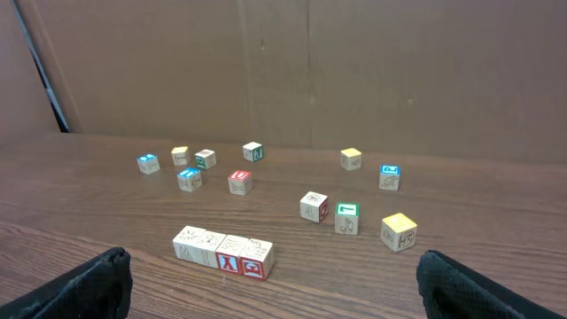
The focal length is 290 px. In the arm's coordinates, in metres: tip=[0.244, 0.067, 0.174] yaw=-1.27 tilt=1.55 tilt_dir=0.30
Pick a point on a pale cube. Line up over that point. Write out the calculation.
Pale cube: pixel (399, 233)
Spot straight below the gripper: below the image
Gap right in the image ≈ 0.125 m
Gap up in the image ≈ 0.193 m
Image right, in the arm's axes = (cos(yaw), sin(yaw)) = (cos(-1.27), sin(-1.27)) = (0.296, -0.955)
Image up, in the arm's axes = (-sin(yaw), cos(yaw)) = (0.955, 0.296)
Move = gap right × image right + gap up × image up = 0.125 × (0.296, -0.955) + 0.193 × (0.955, 0.296) = (0.221, -0.062) m
Target = tip + move = (0.244, 0.067) + (0.221, -0.062) = (0.465, 0.005) m
Distance to move = √(0.221² + (-0.062)²) = 0.230 m
Lined up already (within 0.02 m)? 0.230 ≥ 0.02, so no
